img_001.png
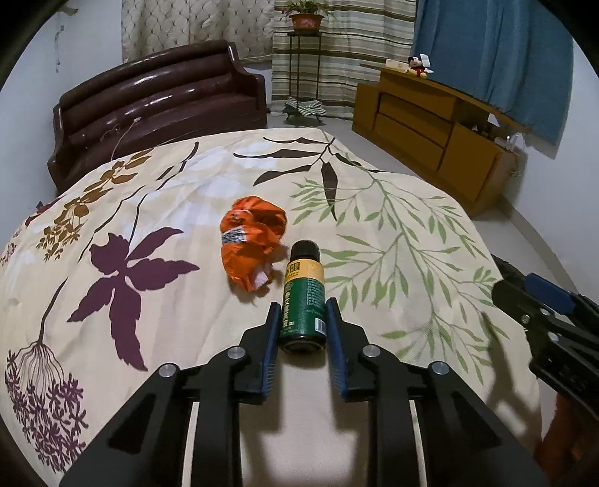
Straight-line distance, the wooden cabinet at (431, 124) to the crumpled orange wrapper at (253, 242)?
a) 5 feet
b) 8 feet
a)
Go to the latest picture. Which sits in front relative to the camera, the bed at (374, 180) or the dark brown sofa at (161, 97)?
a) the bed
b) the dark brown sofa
a)
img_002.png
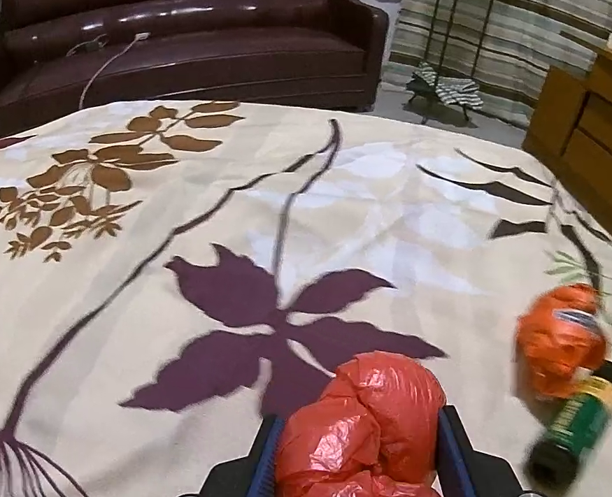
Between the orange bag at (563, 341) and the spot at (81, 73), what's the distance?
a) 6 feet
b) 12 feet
a)
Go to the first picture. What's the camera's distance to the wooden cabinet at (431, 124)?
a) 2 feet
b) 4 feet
b)
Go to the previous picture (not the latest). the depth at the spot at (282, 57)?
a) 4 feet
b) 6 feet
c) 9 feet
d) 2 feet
b)
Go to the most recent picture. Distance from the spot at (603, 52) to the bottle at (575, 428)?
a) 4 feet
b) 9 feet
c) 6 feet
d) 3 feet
c)
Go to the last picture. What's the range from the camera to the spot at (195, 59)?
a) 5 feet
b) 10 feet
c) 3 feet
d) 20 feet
a)
